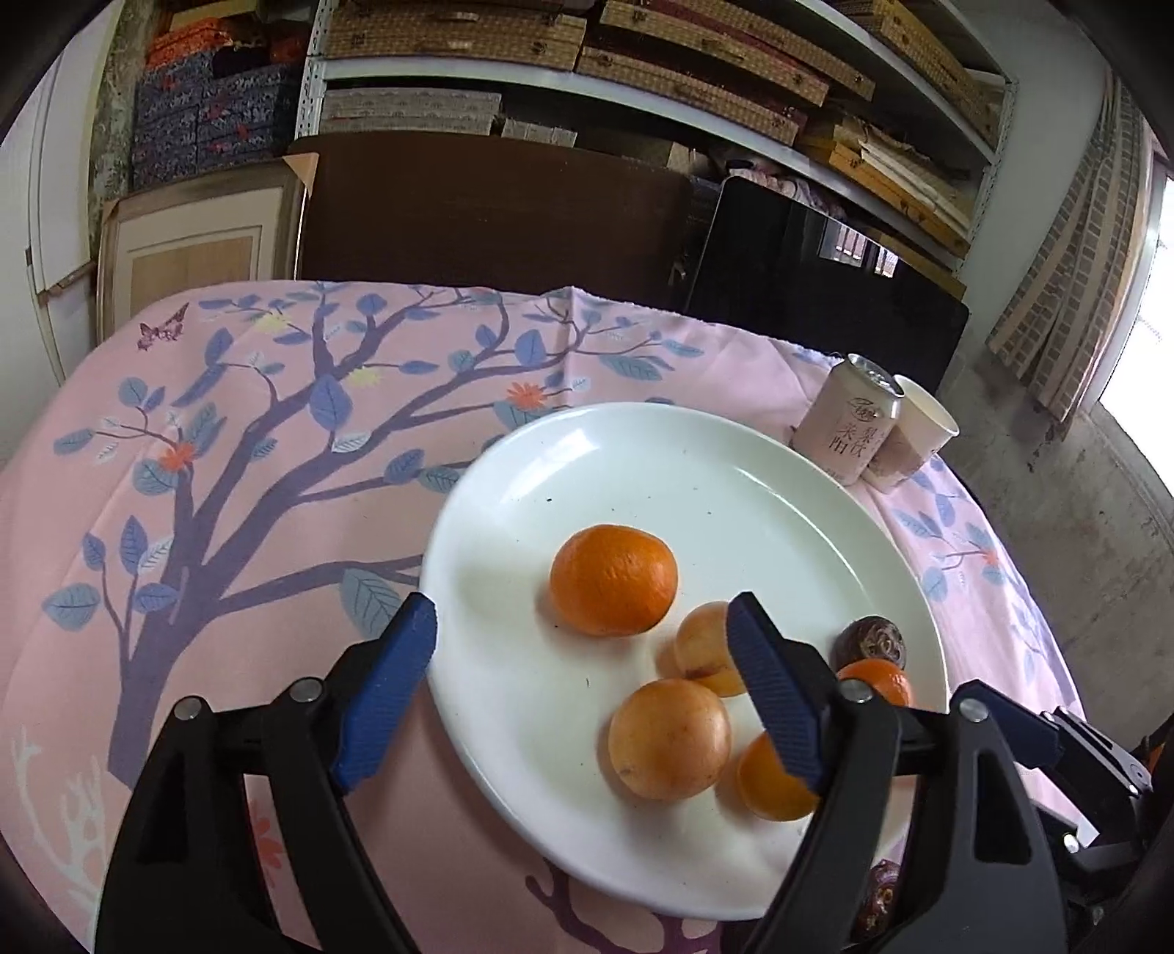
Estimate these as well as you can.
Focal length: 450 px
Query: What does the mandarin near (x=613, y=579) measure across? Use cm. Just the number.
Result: 4.6
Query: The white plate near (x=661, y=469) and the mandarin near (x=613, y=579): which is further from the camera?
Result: white plate
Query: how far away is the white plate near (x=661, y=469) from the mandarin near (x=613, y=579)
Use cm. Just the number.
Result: 11.6
